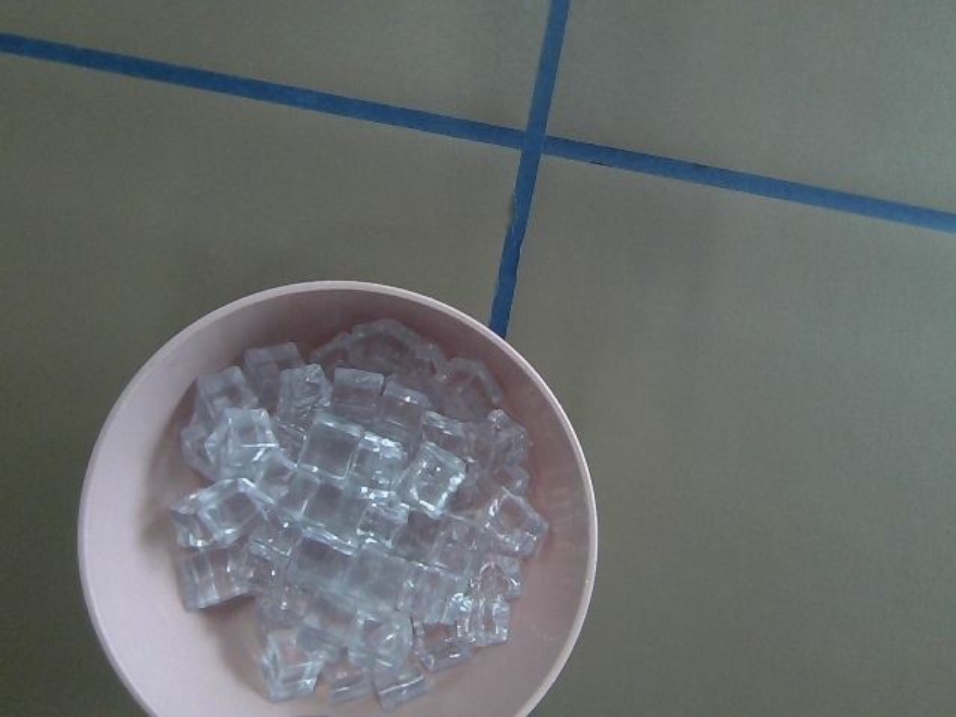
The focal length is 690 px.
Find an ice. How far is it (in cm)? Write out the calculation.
Position in the image: (266, 362)
Opposite edges: (251, 383), (300, 358)
Size in pixels = sqrt((300 - 251)**2 + (383 - 358)**2) = 55 px
True size ~ 2.4 cm
Depth = focal length * true size / size in pixels = 690 * 2.4 / 55 = 30.1 cm
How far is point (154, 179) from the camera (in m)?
0.363
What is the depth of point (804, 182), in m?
0.368
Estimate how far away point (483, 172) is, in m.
0.366
